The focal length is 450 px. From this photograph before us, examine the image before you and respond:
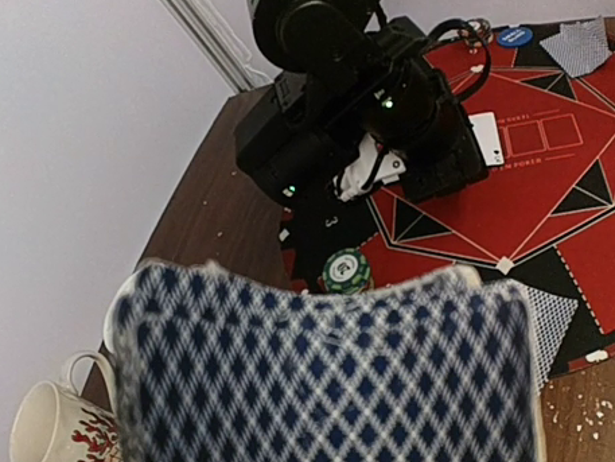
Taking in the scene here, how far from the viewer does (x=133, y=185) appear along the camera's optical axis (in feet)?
2.18

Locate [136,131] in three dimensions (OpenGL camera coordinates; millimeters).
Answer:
(-270, 161, -675)

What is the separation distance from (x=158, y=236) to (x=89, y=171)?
0.14 m

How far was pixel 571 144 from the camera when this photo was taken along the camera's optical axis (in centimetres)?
37.6

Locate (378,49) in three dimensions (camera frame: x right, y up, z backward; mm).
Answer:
(38, 100, -233)

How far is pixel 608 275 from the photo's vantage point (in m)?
0.29

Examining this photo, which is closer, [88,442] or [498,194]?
[88,442]

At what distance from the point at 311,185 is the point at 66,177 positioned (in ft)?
1.44

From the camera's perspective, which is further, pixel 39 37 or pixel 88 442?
pixel 39 37

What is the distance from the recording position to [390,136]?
0.29 m

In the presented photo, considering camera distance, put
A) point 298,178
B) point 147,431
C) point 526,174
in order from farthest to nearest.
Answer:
point 526,174 → point 298,178 → point 147,431

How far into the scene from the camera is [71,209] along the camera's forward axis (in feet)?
1.90

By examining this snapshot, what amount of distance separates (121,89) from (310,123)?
0.51m

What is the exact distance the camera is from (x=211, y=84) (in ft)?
2.65

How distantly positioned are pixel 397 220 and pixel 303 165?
0.564 ft

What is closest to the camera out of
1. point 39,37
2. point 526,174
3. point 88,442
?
point 88,442

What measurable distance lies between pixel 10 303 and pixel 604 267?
0.65m

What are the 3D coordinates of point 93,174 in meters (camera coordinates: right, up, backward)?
(-0.311, 0.087, -0.610)

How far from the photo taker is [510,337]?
0.05 metres

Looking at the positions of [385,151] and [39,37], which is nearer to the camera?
[385,151]

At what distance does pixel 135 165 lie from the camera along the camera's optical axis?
670mm

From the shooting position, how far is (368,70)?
0.25m

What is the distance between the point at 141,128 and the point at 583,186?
0.62m
